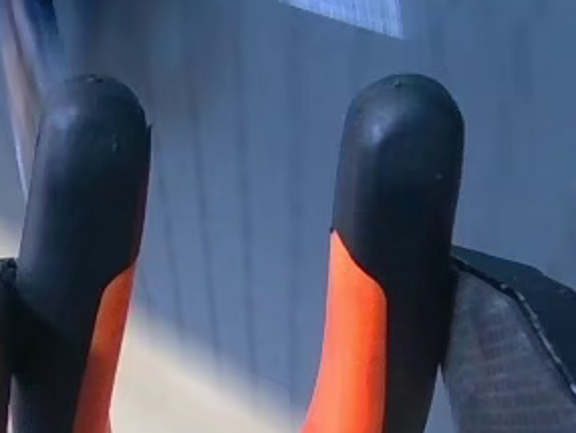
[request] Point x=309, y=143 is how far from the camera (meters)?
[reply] 0.29 metres
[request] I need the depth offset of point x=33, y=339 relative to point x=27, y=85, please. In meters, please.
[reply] -0.24 metres
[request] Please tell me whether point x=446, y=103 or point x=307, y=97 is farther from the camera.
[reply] Point x=307, y=97
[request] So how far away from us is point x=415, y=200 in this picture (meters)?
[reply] 0.09 metres
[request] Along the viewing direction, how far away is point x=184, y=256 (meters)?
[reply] 0.39 metres
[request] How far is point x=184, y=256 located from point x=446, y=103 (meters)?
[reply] 0.31 metres
